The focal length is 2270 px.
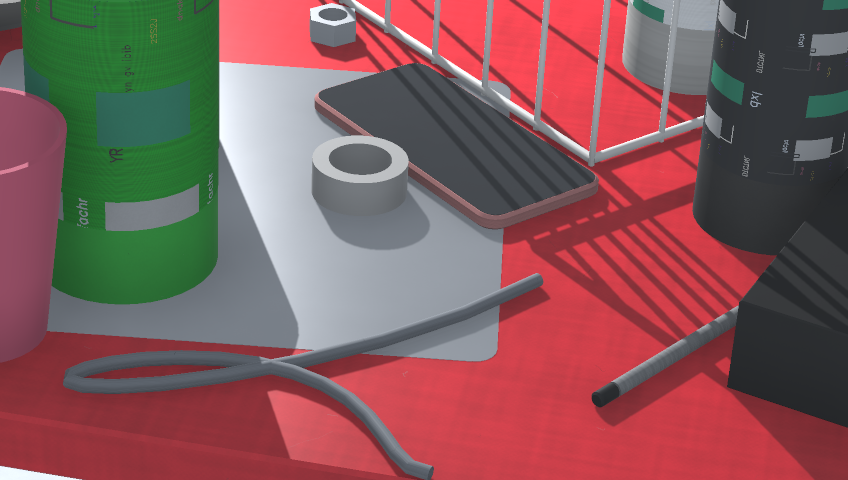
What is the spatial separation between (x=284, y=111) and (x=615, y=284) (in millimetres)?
231

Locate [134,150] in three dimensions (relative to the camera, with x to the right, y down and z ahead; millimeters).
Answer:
(-129, -40, 1010)

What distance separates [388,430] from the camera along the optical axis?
38.15 inches

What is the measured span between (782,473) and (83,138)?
33.9 cm

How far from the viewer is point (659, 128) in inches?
47.52

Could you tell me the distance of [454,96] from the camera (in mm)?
1225

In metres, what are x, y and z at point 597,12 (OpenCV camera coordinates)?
(0.103, -0.135, 1.342)

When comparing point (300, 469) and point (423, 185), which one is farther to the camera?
point (423, 185)

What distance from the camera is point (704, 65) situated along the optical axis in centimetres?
124.9

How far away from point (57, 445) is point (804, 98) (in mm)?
384

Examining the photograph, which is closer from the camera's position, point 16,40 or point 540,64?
point 540,64

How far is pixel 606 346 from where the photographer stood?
41.02 inches

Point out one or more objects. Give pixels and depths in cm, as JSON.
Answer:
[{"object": "nut", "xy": [332, 25], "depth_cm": 128.0}]

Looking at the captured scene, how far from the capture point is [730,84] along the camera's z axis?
1.09 meters

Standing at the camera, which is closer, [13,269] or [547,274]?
[13,269]

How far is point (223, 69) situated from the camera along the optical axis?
4.124ft

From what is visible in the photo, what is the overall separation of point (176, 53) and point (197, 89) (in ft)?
0.08

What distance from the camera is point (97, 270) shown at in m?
1.04
